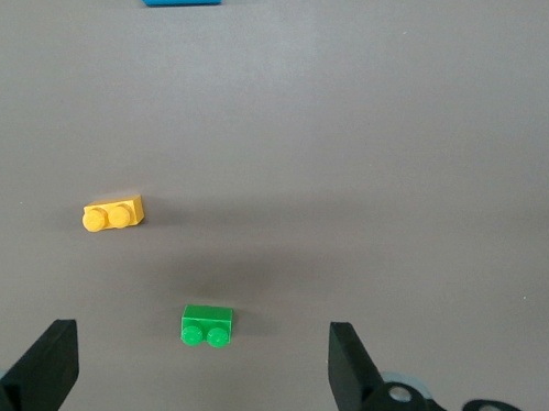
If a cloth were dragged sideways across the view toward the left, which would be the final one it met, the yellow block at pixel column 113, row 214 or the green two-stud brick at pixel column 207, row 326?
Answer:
The yellow block.
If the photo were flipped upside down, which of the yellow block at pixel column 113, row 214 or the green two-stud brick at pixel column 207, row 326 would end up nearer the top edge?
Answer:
The green two-stud brick.
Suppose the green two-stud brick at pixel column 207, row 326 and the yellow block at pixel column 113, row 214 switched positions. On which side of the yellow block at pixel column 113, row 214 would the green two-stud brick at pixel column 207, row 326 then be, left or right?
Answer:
Left.
